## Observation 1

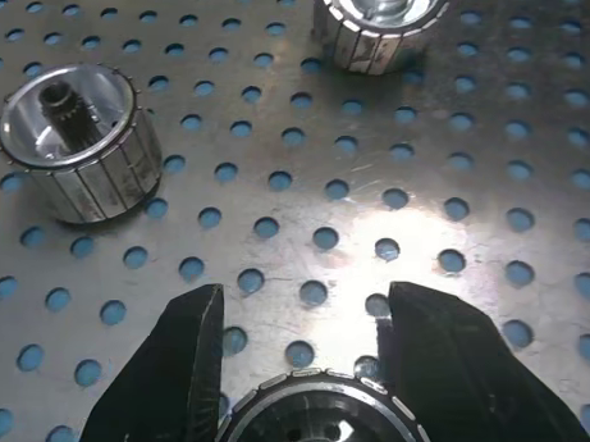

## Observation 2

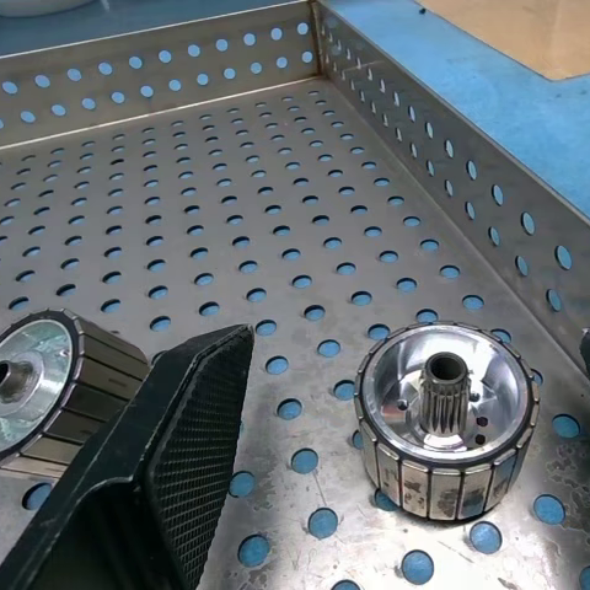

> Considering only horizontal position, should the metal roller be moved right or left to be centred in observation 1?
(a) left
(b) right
b
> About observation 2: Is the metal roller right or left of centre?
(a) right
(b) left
a
